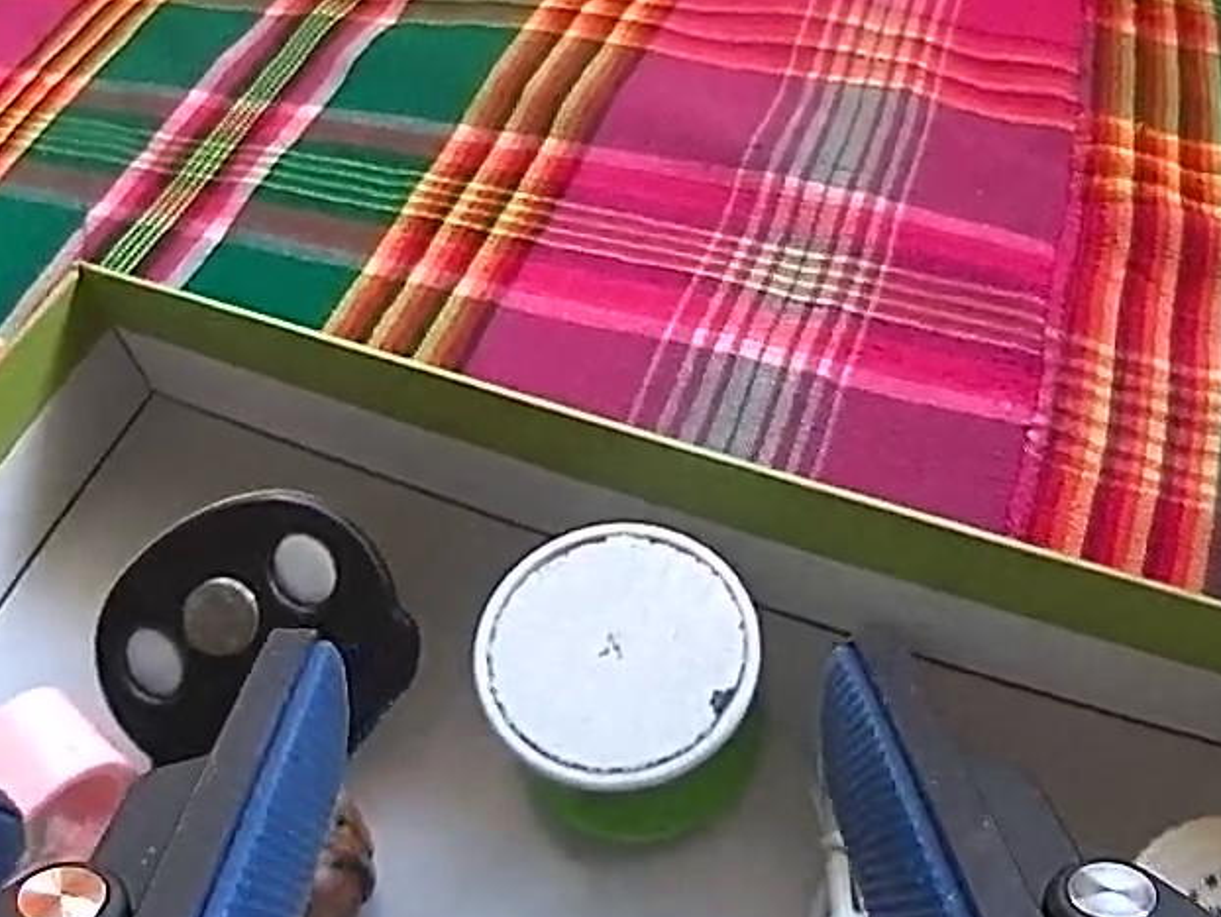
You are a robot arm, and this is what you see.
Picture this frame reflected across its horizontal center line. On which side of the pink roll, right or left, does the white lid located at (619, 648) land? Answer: right
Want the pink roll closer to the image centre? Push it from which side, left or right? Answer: left
